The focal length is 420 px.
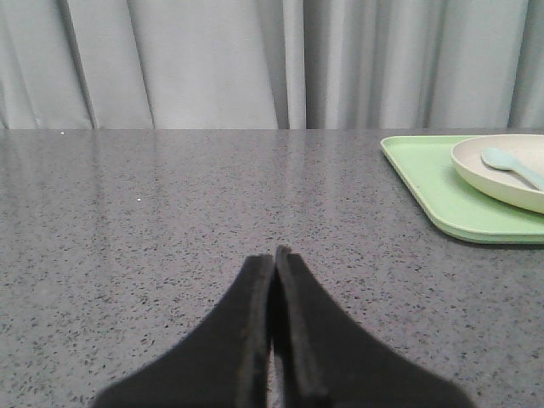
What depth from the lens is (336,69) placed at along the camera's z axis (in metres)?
0.618

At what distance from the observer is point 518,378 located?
0.649 ft

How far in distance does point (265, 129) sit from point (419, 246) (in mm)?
382

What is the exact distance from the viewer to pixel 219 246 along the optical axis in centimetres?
31.6

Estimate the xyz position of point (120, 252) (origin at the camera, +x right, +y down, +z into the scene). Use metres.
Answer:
(-0.113, 0.050, 0.311)

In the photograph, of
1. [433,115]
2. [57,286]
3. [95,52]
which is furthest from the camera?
[433,115]

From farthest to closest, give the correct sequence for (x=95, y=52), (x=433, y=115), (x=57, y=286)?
1. (x=433, y=115)
2. (x=95, y=52)
3. (x=57, y=286)

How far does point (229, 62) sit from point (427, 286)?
18.09 inches

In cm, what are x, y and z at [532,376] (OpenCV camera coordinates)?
(12.3, 9.1, 19.9)

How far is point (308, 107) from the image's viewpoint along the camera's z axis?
656mm

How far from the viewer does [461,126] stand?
0.657 m

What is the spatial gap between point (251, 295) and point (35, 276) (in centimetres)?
24.8

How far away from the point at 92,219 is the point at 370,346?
0.339 m

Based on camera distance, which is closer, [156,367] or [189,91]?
[156,367]

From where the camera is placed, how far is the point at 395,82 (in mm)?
631

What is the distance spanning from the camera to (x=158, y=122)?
0.659 metres

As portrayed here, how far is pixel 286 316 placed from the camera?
8.9cm

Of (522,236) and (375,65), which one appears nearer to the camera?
(522,236)

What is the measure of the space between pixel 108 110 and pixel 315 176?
371mm

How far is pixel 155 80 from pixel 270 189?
32.3cm

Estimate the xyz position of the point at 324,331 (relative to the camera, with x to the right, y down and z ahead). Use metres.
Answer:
(0.009, 0.027, 0.076)

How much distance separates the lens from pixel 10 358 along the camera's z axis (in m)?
0.215

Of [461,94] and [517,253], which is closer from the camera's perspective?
[517,253]
